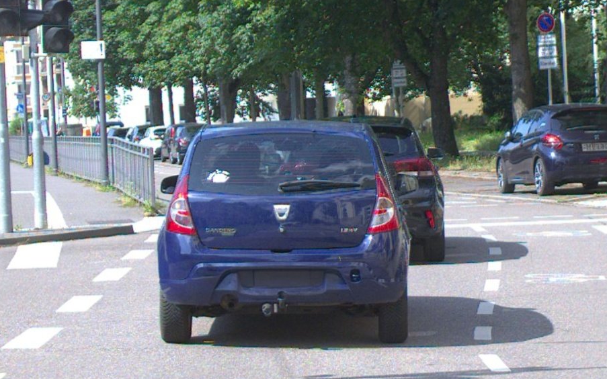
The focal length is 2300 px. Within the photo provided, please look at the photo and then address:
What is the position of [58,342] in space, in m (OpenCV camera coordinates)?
(-1.65, 1.03, 15.58)

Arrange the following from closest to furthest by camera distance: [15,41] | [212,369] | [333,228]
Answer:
[212,369] → [333,228] → [15,41]

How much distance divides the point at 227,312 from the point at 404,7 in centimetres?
4581

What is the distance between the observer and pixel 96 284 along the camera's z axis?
20689 mm

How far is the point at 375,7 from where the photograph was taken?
61.0 meters

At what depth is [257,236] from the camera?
1513 centimetres

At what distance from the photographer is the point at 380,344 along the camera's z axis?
1550cm

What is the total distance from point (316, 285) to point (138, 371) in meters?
1.88

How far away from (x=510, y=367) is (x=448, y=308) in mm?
3849

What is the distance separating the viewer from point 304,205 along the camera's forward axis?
1511cm

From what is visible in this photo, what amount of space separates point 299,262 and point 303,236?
0.19 m

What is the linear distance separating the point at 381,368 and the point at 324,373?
15.3 inches

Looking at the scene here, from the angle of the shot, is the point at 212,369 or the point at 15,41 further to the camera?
the point at 15,41

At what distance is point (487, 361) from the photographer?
1438 centimetres

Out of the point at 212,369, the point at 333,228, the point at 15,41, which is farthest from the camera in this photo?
the point at 15,41

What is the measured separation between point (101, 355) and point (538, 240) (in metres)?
11.1

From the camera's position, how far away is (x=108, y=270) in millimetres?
22386

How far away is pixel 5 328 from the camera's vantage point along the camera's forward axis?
55.1 ft

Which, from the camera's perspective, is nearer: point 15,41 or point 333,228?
point 333,228

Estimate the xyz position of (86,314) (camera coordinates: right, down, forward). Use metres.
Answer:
(-1.69, 0.97, 17.95)

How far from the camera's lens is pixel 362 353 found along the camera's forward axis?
1485 cm

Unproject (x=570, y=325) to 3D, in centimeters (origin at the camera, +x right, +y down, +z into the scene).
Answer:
(194, 98, 1676)
